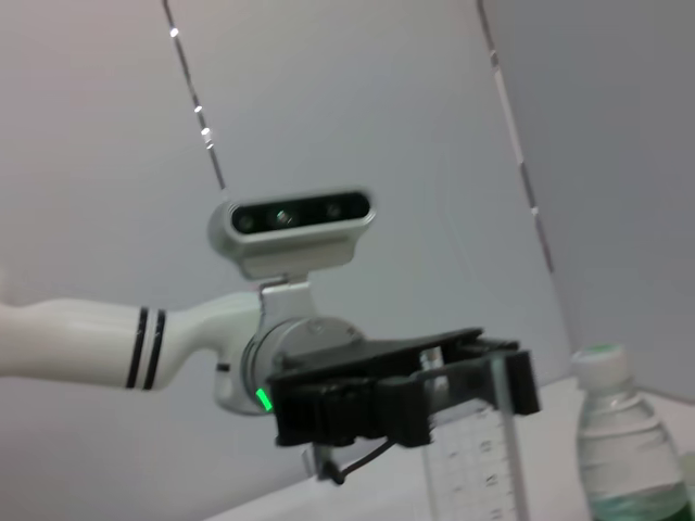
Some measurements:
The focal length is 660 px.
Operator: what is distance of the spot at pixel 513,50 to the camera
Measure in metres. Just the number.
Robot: 0.857
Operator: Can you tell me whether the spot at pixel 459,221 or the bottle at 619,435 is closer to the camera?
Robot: bottle at 619,435
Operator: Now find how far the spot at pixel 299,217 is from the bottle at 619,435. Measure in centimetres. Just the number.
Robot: 23.2
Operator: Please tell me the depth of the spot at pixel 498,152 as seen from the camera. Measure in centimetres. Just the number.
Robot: 92.1
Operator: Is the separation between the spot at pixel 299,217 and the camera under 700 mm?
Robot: yep
